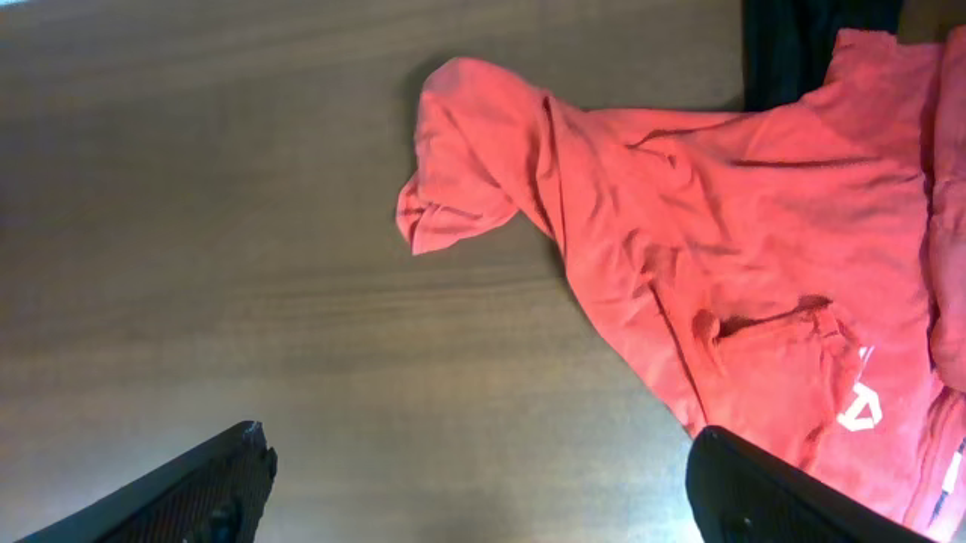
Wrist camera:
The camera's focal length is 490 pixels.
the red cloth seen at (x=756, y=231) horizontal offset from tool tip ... 24.7 centimetres to the right
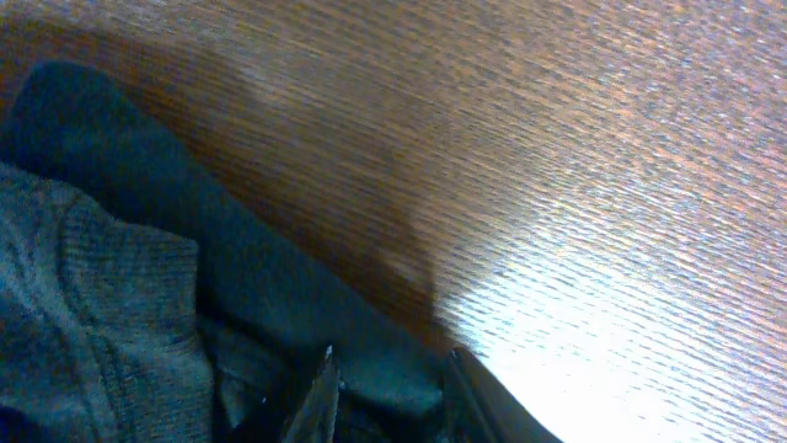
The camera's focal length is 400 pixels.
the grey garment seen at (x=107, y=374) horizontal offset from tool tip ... 6.9 centimetres to the left
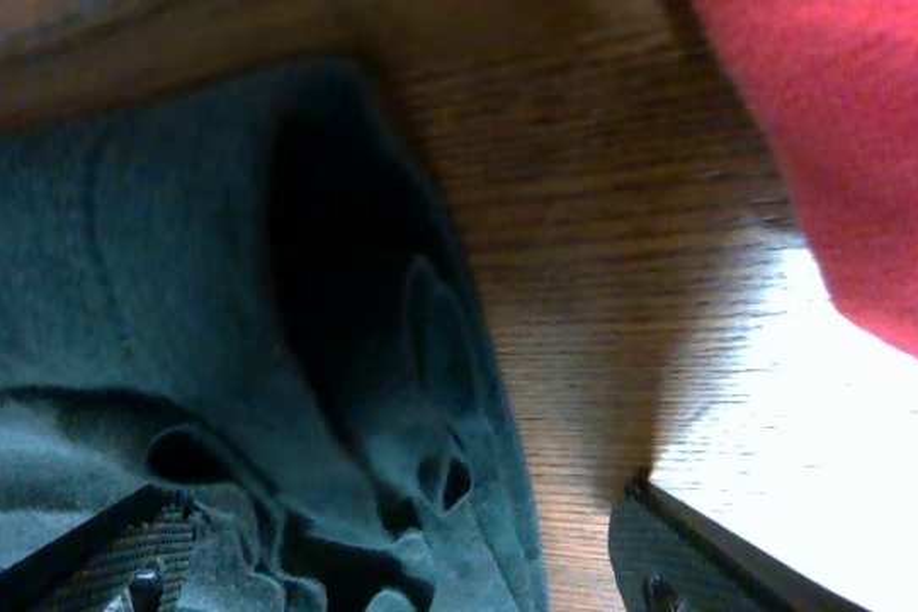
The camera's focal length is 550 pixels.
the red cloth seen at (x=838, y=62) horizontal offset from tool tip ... 3.6 centimetres to the right
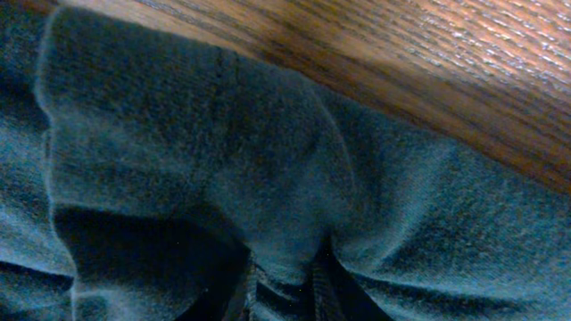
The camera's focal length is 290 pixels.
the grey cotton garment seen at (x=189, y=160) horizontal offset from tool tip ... 2.7 centimetres to the left
